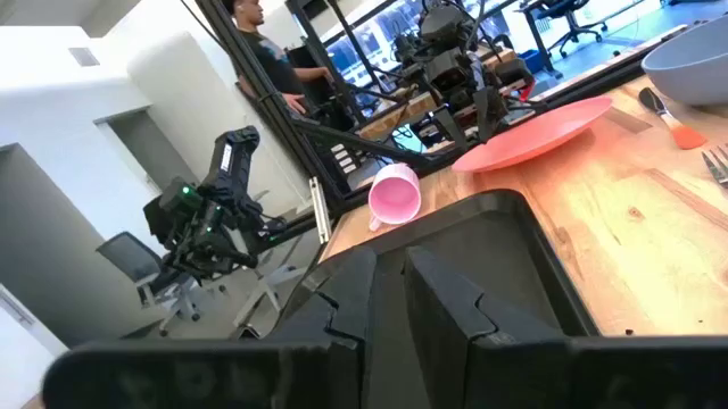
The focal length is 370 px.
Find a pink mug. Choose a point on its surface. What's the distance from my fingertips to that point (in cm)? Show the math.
Where the fingertips would meet: at (398, 266), depth ≈ 10.9 cm
Pink mug: at (395, 199), depth ≈ 63.6 cm
Forward = object depth - fingertip depth = 63.6 - 10.9 = 52.7 cm
Right of the fingertips ≈ 4.5 cm
Down from the fingertips ≈ -2.6 cm
Distance = √(forward² + right² + down²) = √(52.7² + 4.5² + (-2.6)²) = 53.0 cm
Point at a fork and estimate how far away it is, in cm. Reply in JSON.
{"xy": [719, 174], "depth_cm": 33.4}
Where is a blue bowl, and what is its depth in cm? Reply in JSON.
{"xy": [678, 78], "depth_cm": 41.6}
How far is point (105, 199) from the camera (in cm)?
348.9
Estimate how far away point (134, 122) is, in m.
4.259
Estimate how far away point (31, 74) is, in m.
3.368
